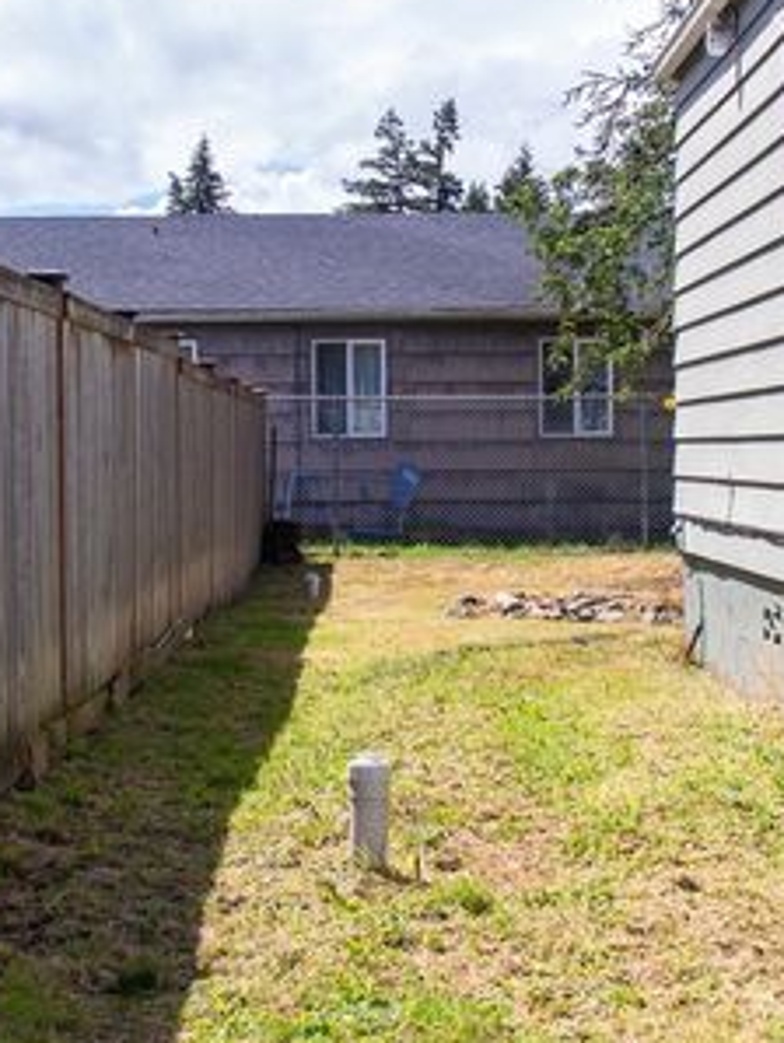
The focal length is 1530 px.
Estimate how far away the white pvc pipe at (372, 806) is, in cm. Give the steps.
Edge pixels: (369, 753), (369, 871)
True span ~ 33.8 cm
Span in pixels = 871 - 753 = 118 px
Depth = focal length * true span / span in pixels = 1530 * 33.8 / 118 = 438.3 cm
